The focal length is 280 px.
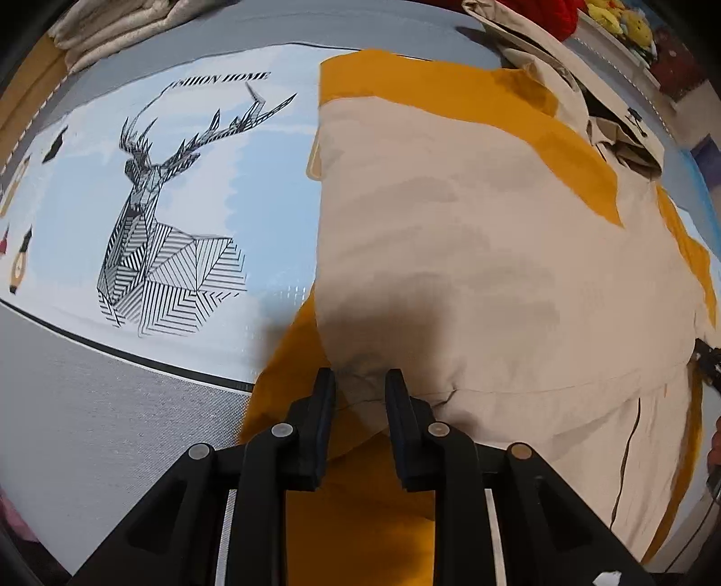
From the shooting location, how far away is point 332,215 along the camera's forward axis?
134 millimetres

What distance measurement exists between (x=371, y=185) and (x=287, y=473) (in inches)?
5.32

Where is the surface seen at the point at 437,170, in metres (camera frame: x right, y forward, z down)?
(0.047, 0.145, -0.081)

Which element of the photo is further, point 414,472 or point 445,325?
point 445,325

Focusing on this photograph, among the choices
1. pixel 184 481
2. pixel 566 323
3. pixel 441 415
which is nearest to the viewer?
pixel 184 481

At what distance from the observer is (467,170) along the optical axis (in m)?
0.149

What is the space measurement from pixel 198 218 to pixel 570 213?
0.833 ft

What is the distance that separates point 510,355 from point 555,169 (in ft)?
0.535

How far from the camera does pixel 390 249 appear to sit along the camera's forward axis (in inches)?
5.12

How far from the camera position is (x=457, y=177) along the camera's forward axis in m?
0.146

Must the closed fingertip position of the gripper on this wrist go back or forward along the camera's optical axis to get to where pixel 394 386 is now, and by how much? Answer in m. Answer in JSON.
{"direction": "back", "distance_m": 0.029}

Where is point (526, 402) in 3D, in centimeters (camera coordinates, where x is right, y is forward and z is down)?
(9.0, 12.3, 5.1)

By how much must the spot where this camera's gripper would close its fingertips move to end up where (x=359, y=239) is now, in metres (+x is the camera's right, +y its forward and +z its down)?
(0.001, 0.000, -0.067)

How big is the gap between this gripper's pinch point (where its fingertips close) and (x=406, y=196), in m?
0.097

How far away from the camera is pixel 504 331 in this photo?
0.426 feet

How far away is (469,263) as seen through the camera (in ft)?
0.438

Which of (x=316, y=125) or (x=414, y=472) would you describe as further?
(x=316, y=125)

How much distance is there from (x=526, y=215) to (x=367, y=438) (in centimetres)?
16.1

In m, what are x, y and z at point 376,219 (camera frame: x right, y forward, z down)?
(0.009, 0.134, -0.044)

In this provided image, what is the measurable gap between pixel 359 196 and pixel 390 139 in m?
0.050

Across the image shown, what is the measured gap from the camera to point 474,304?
13.0 centimetres

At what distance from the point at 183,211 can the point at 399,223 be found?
0.123 meters

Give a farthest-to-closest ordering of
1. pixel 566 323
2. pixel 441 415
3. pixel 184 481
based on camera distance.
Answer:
1. pixel 566 323
2. pixel 441 415
3. pixel 184 481

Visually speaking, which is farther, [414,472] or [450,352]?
[450,352]

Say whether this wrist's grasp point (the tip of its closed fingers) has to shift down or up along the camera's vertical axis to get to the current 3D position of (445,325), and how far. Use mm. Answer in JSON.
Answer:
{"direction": "up", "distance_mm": 26}

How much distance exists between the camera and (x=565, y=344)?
0.135 metres

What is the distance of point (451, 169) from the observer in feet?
0.481
